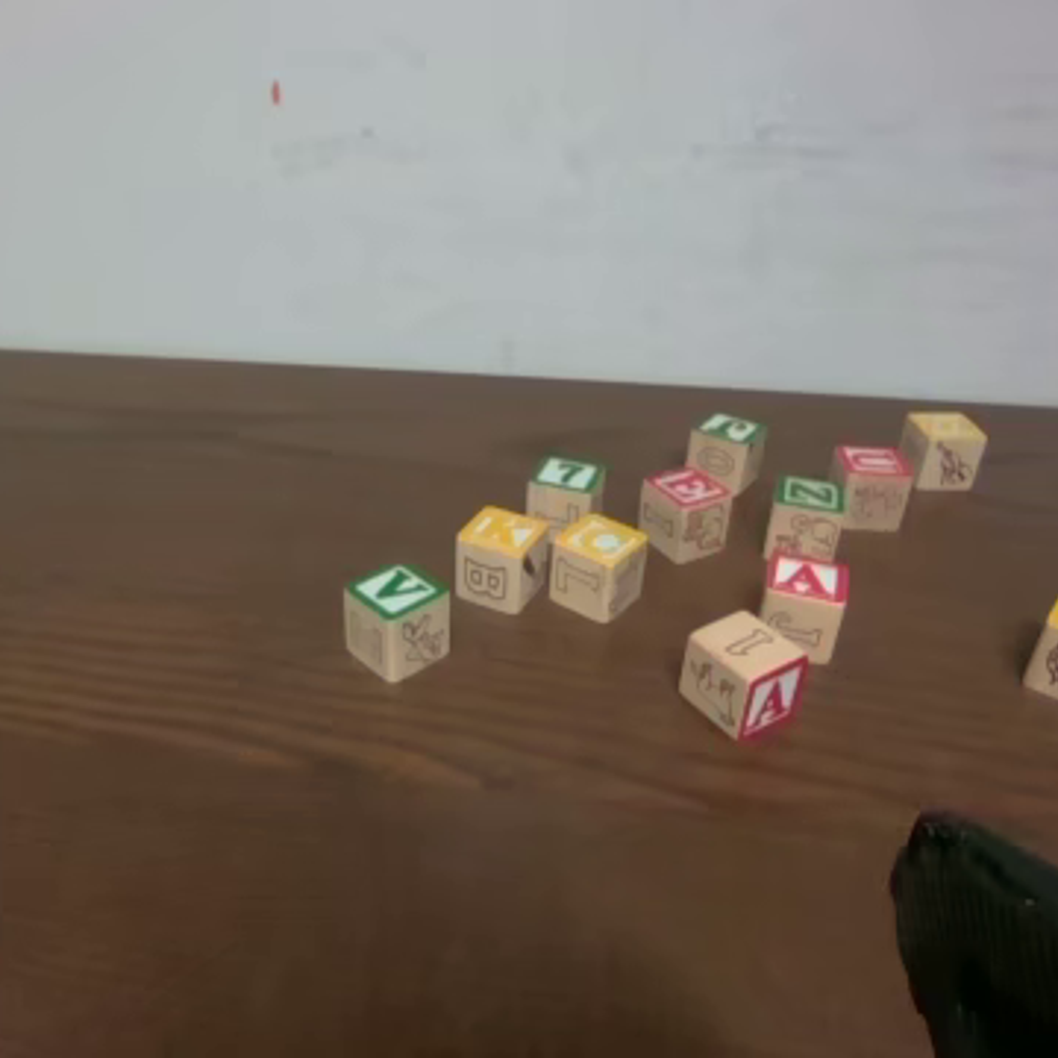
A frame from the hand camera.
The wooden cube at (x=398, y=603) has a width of 0.039 metres.
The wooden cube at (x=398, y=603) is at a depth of 0.356 metres.
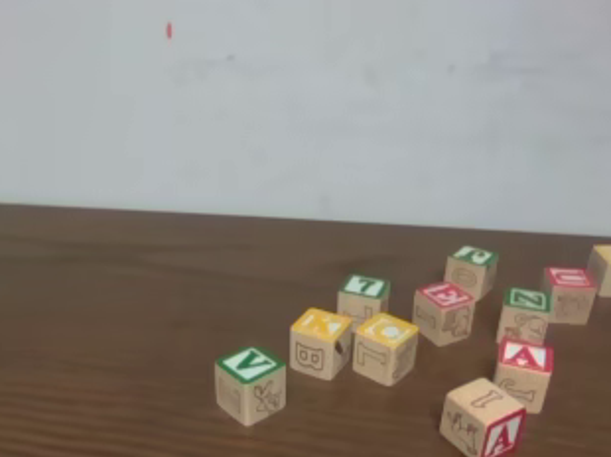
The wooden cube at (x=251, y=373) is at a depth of 0.357 metres.
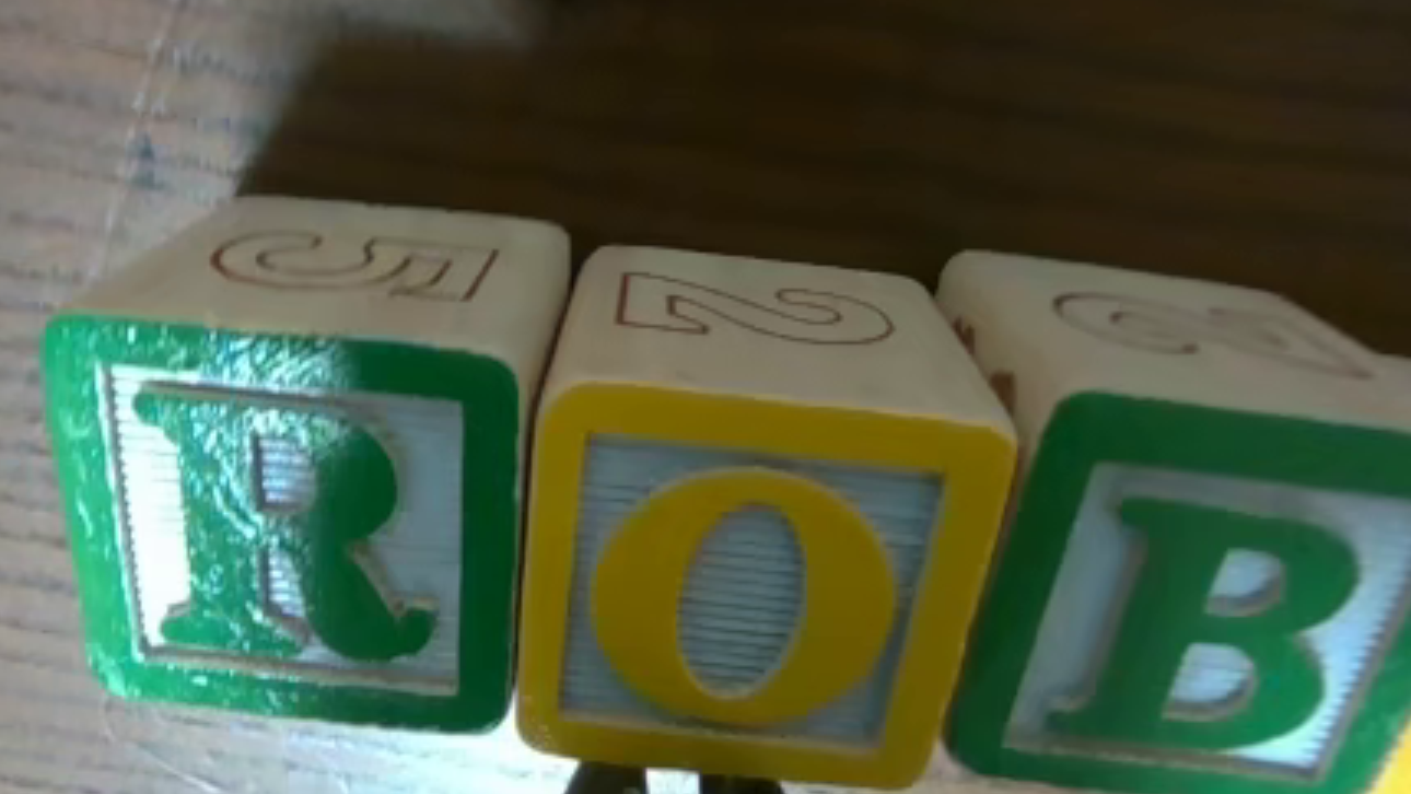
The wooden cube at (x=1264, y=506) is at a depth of 0.066 metres.
